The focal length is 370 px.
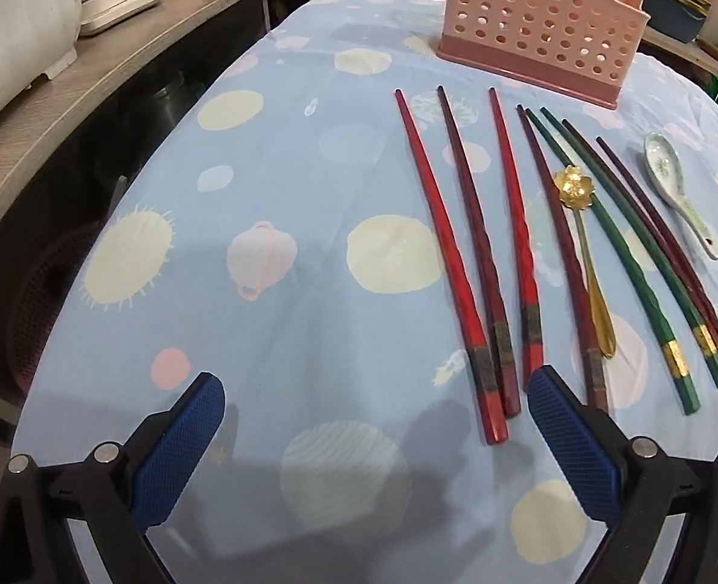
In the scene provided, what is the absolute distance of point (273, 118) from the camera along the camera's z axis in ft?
0.758

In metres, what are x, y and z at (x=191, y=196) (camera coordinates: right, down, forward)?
(-0.098, -0.053, 0.194)

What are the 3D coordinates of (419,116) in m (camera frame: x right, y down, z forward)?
(0.041, -0.117, 0.229)

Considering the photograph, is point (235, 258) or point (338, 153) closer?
point (235, 258)

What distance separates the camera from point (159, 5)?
37.1cm

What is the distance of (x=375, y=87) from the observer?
248 mm

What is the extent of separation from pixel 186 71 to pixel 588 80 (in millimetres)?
584

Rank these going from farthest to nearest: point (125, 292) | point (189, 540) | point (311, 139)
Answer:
point (311, 139) > point (125, 292) > point (189, 540)

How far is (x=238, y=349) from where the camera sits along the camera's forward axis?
148mm

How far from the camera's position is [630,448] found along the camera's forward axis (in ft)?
0.205

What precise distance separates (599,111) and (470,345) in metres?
0.263

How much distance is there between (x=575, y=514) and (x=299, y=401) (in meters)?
0.119

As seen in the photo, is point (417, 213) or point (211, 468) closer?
point (211, 468)

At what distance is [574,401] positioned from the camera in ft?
0.278

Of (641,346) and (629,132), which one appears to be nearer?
(641,346)

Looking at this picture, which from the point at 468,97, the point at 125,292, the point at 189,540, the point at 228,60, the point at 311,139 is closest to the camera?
the point at 189,540

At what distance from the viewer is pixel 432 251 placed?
0.171 meters

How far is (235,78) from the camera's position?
0.267 meters

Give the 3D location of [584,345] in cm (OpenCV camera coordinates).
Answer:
(9.9, 2.6, 14.2)

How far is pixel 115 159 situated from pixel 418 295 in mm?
565

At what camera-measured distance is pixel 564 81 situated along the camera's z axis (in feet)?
0.841

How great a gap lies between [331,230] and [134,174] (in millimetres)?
437

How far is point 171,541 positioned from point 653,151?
370 millimetres
